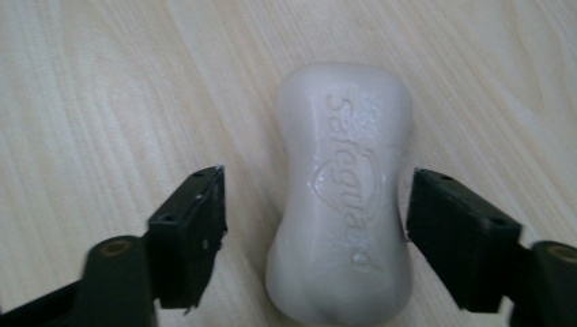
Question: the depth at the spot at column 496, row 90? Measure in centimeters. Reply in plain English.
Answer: The depth is 13.7 centimetres.

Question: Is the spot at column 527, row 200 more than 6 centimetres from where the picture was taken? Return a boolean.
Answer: True

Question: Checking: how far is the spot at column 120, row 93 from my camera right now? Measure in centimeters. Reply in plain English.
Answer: It's about 12.8 centimetres away.

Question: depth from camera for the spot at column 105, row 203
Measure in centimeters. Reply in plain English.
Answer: Looks like 12.2 centimetres.

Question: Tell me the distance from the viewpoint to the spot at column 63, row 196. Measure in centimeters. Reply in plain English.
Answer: Somewhere near 12.1 centimetres.

